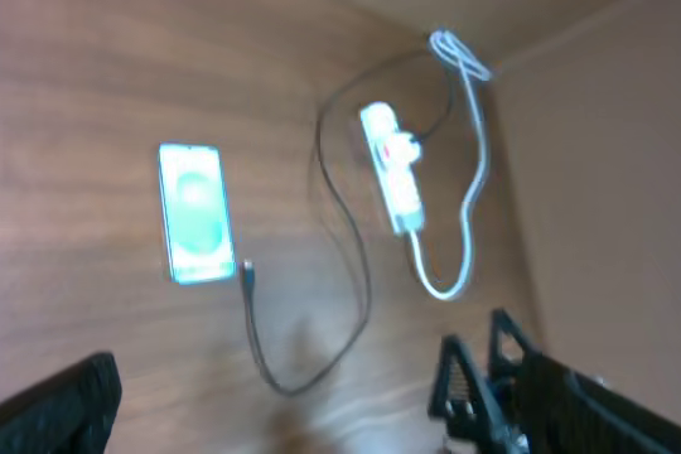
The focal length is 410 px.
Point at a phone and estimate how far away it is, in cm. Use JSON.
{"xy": [198, 238], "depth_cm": 43.8}
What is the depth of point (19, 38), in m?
0.375
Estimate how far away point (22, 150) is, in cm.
35.9
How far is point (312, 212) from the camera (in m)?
0.549
